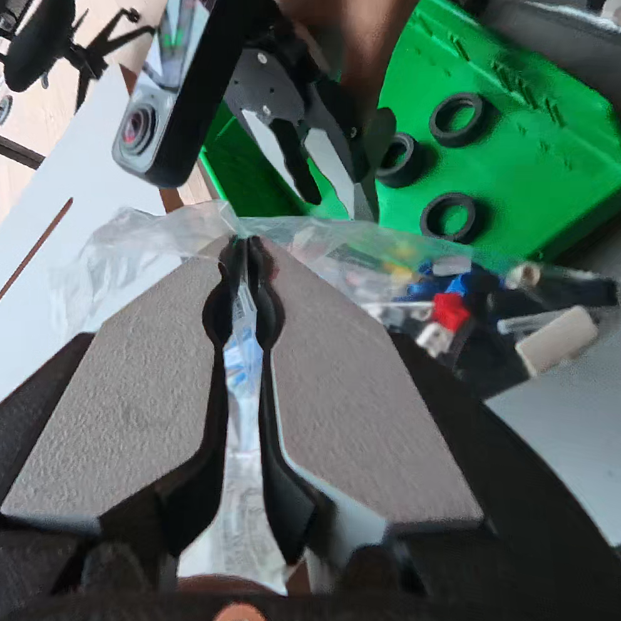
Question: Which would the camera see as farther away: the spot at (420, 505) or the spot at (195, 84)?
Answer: The spot at (195, 84).

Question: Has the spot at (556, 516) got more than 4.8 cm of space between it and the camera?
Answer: Yep.

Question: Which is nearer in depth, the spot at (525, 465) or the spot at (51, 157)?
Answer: The spot at (525, 465).

